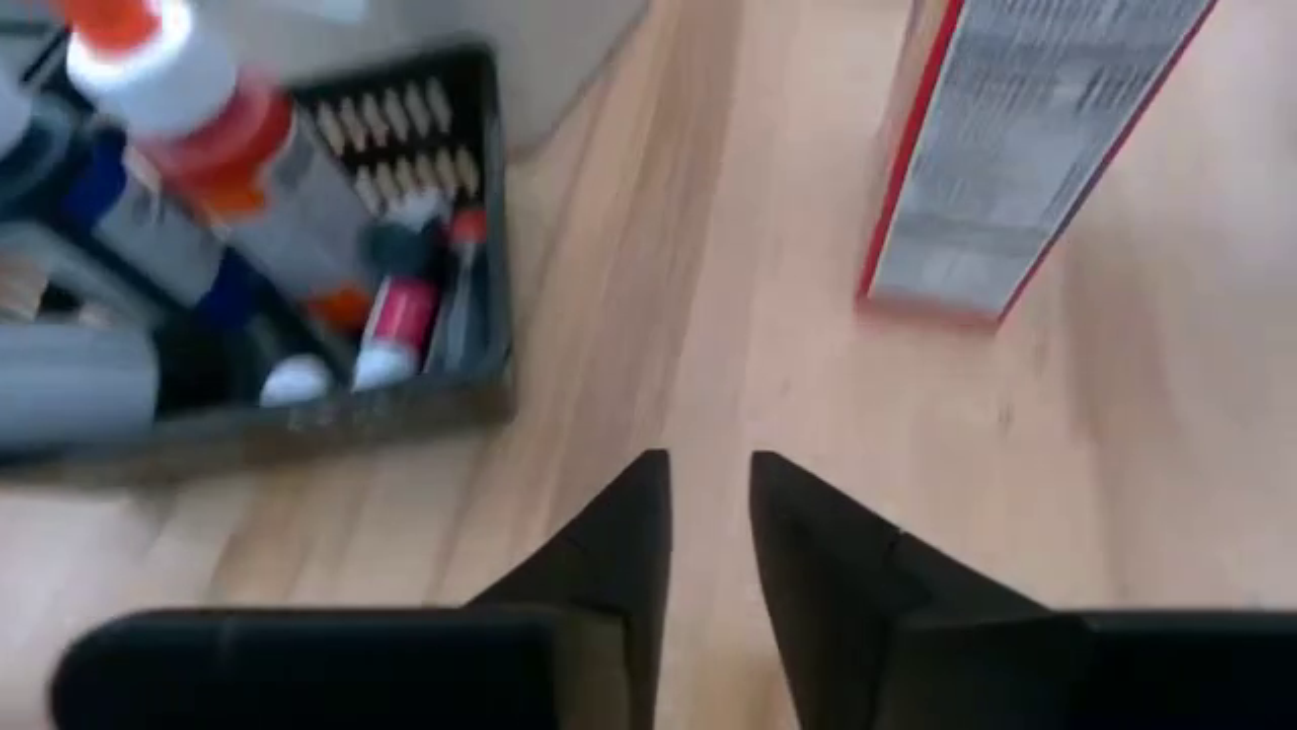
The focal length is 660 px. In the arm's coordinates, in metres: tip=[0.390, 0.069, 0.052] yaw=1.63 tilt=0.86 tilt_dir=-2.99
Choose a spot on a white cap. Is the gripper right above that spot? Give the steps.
White cap: pixel (159, 88)
Where the gripper would land: (723, 566)
Error right in the image ≈ -0.111 m
Error up in the image ≈ 0.081 m
Image right, in the arm's axes = (cos(yaw), sin(yaw)) = (cos(1.63), sin(1.63)) = (-0.059, 0.998)
Image up, in the arm's axes = (-sin(yaw), cos(yaw)) = (-0.998, -0.059)
Move = error right * image right + error up * image up = -0.111 * (-0.059, 0.998) + 0.081 * (-0.998, -0.059) = (-0.074, -0.116) m
Target = tip + move = (0.390, 0.069) + (-0.074, -0.116) = (0.316, -0.047) m
Distance to move = sqrt((-0.074)^2 + (-0.116)^2) = 0.138 m
Lined up (within 0.02 m)? 0.138 >= 0.02, so no
